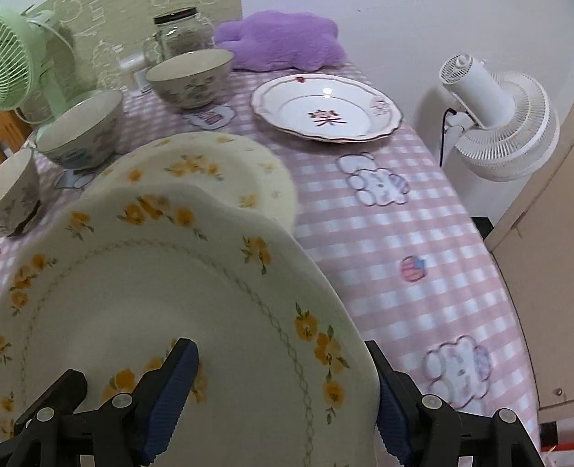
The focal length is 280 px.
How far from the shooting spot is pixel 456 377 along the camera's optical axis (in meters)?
0.153

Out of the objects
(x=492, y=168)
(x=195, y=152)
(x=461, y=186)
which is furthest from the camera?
(x=461, y=186)

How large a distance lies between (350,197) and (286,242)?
162mm

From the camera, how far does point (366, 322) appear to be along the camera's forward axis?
0.591 ft

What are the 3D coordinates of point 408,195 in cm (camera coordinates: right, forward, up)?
(11.6, 25.3, 3.9)

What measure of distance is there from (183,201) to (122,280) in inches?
2.09

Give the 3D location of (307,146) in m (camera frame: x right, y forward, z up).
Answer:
(0.022, 0.293, 0.094)

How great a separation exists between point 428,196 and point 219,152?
0.202 m

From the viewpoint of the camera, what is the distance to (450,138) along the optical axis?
20.15 inches

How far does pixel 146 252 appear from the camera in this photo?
0.123 meters

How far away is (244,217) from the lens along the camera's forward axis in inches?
4.19

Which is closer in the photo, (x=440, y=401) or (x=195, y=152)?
(x=440, y=401)

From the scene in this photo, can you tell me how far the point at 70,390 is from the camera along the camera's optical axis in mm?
87

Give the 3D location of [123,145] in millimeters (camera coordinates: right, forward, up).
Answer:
(-211, 314, 123)

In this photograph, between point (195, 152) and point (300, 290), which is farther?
point (195, 152)

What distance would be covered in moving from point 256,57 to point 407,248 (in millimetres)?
386

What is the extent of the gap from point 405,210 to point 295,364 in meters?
0.189

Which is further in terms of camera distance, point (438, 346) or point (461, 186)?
point (461, 186)

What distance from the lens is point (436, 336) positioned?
0.564 feet

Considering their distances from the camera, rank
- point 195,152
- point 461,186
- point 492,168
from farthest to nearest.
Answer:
point 461,186 > point 492,168 > point 195,152

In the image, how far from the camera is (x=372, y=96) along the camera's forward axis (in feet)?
1.069

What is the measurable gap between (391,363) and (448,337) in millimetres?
51

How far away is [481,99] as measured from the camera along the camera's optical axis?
396 mm
